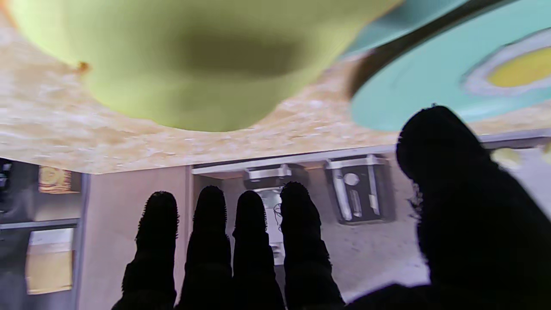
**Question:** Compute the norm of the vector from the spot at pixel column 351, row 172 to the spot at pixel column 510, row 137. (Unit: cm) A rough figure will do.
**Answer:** 26 centimeters.

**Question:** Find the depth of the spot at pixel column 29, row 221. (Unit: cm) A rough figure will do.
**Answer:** 39 centimeters.

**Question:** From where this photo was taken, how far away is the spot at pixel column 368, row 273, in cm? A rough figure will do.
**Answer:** 37 centimeters.

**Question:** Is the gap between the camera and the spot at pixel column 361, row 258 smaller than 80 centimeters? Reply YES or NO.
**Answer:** YES.

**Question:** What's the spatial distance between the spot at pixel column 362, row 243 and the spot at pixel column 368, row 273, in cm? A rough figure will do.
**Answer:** 4 centimeters.

